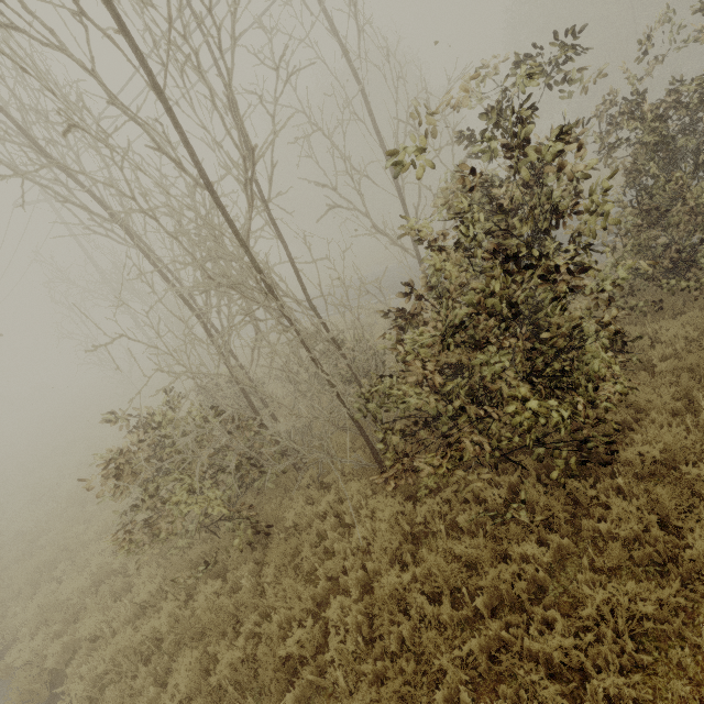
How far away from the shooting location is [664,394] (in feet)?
19.8

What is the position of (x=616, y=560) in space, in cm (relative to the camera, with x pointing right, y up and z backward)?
(329, -260, -438)

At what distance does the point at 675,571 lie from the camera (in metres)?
4.04

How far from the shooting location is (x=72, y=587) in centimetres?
810

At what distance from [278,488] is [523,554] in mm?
5400

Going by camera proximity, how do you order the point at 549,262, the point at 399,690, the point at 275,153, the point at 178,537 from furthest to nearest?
the point at 275,153 > the point at 178,537 > the point at 399,690 > the point at 549,262

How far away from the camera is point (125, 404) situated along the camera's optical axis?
2208 cm

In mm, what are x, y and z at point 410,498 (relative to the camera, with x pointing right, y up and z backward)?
(1147, -2863, -6863)

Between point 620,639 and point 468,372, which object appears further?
point 468,372

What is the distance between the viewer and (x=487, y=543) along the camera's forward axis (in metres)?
4.93

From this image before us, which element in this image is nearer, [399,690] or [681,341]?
[399,690]

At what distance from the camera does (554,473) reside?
524 centimetres

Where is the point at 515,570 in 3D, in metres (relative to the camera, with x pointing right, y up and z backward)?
(2.09, -2.79, -4.50)

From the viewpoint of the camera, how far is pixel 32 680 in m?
6.45

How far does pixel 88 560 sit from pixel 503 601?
33.6 ft

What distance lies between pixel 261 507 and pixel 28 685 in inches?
186

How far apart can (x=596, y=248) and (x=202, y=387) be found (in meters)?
14.0

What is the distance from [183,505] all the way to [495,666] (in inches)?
196

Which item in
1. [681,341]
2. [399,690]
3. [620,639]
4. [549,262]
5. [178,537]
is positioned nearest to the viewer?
[549,262]

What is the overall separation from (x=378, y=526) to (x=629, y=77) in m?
8.51

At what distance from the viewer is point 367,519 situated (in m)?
6.42

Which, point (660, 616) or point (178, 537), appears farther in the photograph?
point (178, 537)

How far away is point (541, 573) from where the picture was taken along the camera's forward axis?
14.7ft
